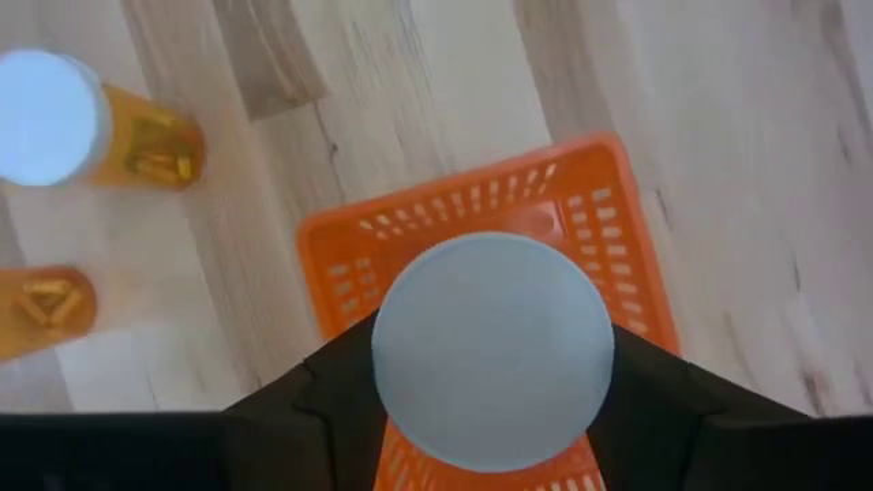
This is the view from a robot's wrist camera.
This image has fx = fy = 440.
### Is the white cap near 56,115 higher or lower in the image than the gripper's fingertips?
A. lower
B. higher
B

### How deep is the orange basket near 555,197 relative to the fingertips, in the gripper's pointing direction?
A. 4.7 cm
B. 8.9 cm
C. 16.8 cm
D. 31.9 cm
B

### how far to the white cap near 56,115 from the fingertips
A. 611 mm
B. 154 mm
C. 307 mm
B

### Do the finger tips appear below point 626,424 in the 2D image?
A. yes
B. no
B

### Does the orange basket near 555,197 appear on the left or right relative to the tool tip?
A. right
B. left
A

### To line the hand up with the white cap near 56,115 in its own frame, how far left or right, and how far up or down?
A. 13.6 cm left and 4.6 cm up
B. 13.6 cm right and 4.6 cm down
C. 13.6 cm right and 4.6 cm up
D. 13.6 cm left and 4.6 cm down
A

